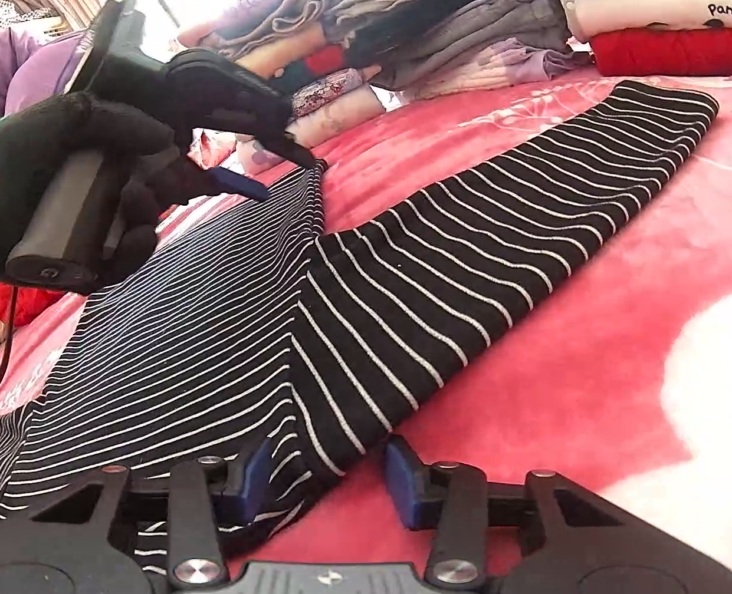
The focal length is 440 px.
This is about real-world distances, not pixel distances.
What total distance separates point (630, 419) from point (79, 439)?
28.9cm

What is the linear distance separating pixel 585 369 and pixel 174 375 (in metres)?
0.212

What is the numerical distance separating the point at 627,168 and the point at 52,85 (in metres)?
0.825

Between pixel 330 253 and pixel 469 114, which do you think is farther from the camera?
pixel 469 114

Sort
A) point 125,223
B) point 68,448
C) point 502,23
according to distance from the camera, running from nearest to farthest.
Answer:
point 125,223
point 68,448
point 502,23

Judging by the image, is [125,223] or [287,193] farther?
[287,193]

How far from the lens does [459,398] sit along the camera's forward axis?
0.147m

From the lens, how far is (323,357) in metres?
0.184

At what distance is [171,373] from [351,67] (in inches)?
16.45

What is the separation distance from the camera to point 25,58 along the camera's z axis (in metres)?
0.569

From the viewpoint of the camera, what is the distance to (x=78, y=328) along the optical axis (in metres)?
0.390

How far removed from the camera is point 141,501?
7.5 centimetres

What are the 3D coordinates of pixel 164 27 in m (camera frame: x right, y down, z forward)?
(-0.965, -1.388, 1.739)

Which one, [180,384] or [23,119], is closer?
[23,119]

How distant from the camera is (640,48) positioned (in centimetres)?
29.6

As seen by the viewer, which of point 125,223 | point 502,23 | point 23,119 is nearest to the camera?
point 23,119

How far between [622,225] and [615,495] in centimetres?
12.9

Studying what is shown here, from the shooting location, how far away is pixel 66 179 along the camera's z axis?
12.9cm

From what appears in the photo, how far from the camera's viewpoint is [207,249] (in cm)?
37.3

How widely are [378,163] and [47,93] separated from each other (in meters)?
0.638

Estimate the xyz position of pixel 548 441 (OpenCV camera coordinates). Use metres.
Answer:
(0.055, 0.041, 0.117)

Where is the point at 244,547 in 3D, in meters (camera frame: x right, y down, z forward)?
(-0.041, 0.086, 0.130)

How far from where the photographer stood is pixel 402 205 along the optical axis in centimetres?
25.2
